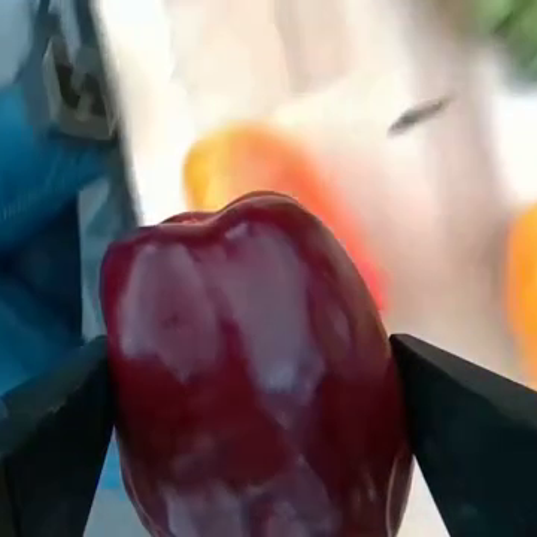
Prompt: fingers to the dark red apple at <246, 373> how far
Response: From the end effector fingertips to the dark red apple at <246, 373> it is 1.1 in.

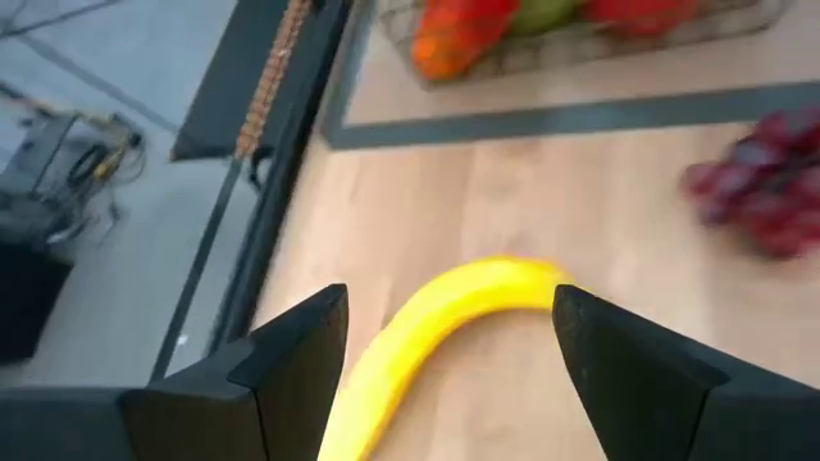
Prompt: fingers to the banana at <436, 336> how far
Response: From the end effector fingertips to the banana at <436, 336> it is 5.3 in.

